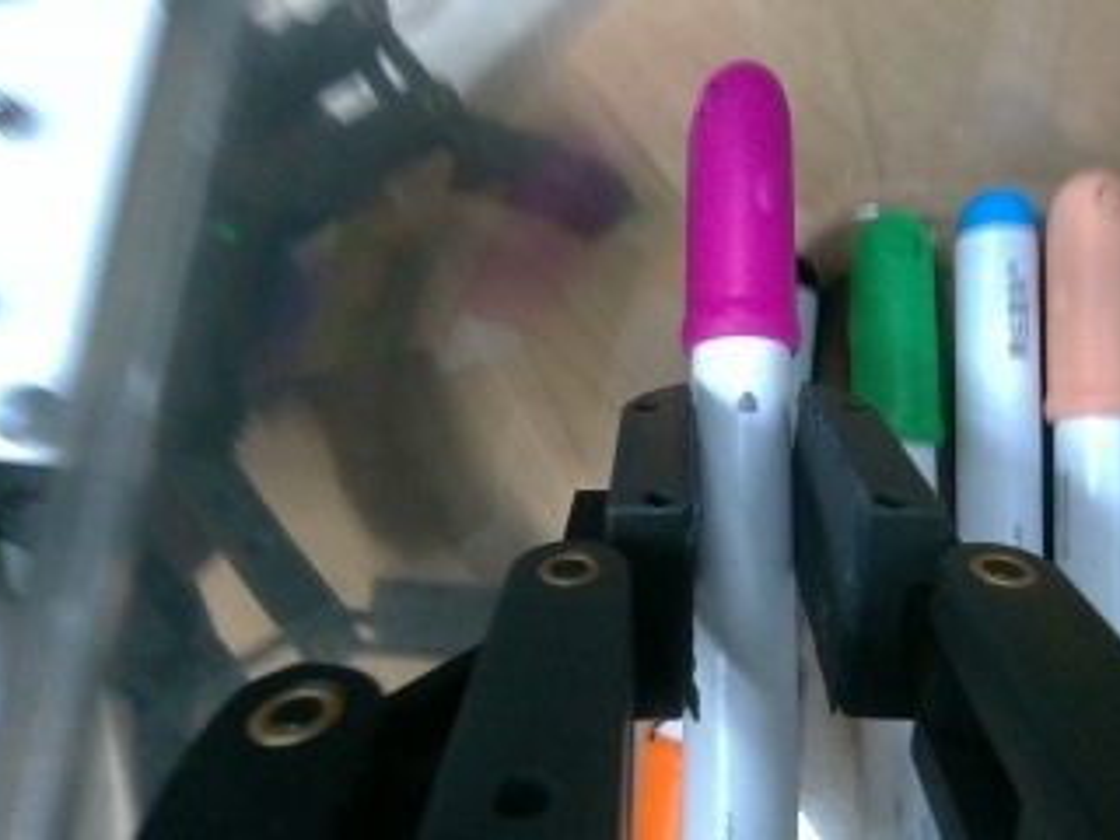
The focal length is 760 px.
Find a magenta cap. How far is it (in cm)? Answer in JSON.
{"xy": [736, 236], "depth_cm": 11.6}
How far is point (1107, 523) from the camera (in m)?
0.13
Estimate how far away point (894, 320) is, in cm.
14.5
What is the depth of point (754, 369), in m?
0.11
